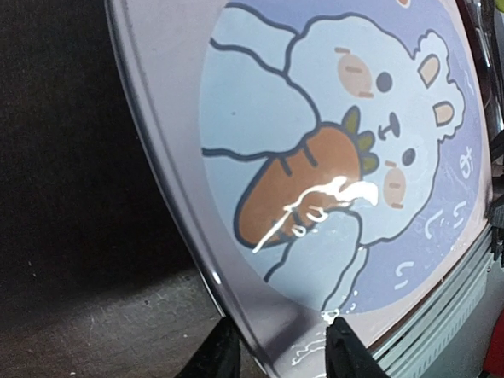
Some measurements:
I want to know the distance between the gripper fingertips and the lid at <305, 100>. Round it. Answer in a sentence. Distance from the claw tips to the lid at <305, 100> is estimated at 8 cm.
